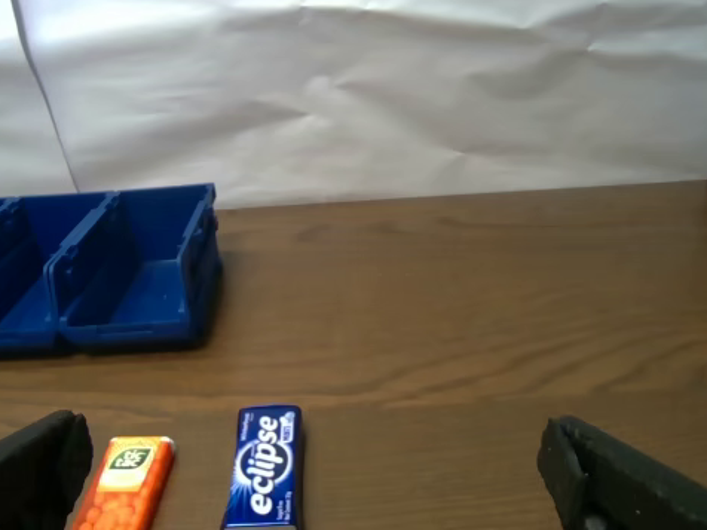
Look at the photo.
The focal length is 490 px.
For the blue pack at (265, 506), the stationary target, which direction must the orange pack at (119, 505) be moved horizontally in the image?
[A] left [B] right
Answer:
B
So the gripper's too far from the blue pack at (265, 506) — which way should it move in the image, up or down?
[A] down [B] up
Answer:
A
